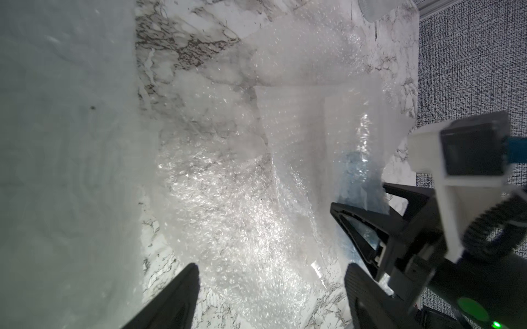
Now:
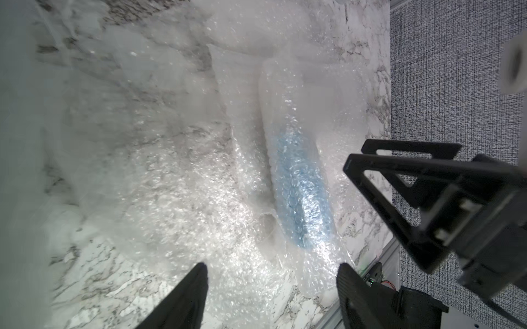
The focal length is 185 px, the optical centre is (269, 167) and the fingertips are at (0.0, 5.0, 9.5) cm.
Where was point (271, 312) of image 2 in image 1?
[298, 323]
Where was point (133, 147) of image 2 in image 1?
[193, 175]
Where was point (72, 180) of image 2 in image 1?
[148, 204]
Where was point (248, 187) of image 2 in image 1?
[284, 207]
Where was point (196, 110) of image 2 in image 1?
[242, 138]
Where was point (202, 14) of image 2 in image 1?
[250, 51]
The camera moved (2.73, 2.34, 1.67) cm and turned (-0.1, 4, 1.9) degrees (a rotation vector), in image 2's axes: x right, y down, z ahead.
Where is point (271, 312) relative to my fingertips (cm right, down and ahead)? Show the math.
Same point in image 1: (298, 323)
Lens distortion: small
With the camera's turn undone = (298, 323) rotated by (0.1, -4, -1.9) degrees = (290, 320)
Disparity in x = 290 - 271 = 19 px
Pixels from centre = 290 - 269 = 21 px
Depth = (focal length × move right - pixels from centre × move ahead) / disparity = (185 × 2.73 - 21 × 1.67) / 19 = (505.05 - 35.07) / 19 = 469.98 / 19 = 24.7 cm
Right of the camera ≈ 0.2 cm
Down from the camera ≈ 18.2 cm
From the fingertips = (right, down, depth) - fingertips = (0.2, 18.2, 24.7) - (0.0, 5.0, 9.5) = (0.2, 13.2, 15.2) cm
If I closed now, would that point be between the fingertips? no
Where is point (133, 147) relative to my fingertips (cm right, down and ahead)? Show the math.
Same point in image 1: (193, 175)
Lens distortion: small
With the camera's turn undone = (193, 175) rotated by (0.1, -4, -1.9) degrees = (178, 178)
Disparity in x = 178 - 133 = 45 px
Pixels from centre = 178 - 269 = -91 px
Depth = (focal length × move right - pixels from centre × move ahead) / disparity = (185 × 2.73 - (-91) × 1.67) / 45 = (505.05 - (-151.97)) / 45 = 657.02 / 45 = 14.6 cm
Right of the camera = (x - centre x) × depth / focal length = (133 - 269) × 14.6 / 185 = -10.7 cm
Down from the camera = (y - centre y) × depth / focal length = (147 - 167) × 14.6 / 185 = -1.6 cm
From the fingertips = (right, down, depth) - fingertips = (-10.7, -1.6, 14.6) - (0.0, 5.0, 9.5) = (-10.7, -6.6, 5.1) cm
If I closed now, would that point be between the fingertips? no
